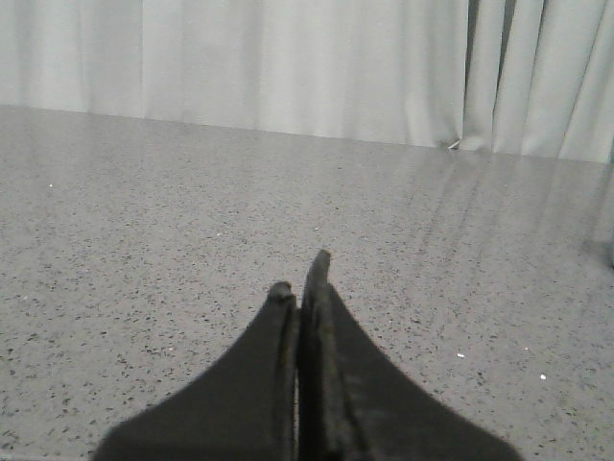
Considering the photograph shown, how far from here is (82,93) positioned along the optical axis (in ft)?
2.438

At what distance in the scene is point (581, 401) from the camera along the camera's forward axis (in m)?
0.244

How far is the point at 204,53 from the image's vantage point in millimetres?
726

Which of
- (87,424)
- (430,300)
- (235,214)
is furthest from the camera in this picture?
(235,214)

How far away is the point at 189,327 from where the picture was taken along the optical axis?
268mm

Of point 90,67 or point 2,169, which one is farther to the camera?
point 90,67

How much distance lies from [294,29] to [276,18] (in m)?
0.030

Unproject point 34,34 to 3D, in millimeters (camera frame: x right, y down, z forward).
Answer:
(-407, -260, 705)

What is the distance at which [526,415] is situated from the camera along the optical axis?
0.758 ft

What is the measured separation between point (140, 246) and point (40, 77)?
1.730 feet

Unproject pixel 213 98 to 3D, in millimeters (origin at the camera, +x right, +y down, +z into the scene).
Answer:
(-151, -177, 754)

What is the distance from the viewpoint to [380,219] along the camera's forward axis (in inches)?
17.99

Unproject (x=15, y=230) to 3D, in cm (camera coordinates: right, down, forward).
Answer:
(-22.0, 1.6, 35.8)

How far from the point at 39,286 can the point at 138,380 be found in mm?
111

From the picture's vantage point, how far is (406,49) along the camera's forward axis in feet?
2.416

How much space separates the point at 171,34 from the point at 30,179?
0.349 metres

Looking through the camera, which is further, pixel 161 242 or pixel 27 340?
pixel 161 242

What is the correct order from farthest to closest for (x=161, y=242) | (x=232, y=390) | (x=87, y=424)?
1. (x=161, y=242)
2. (x=87, y=424)
3. (x=232, y=390)

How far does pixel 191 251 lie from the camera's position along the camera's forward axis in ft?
1.162

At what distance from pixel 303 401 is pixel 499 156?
2.542ft

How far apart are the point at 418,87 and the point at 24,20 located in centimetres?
60.5

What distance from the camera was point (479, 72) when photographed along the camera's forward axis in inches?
29.69

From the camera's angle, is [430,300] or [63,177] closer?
[430,300]
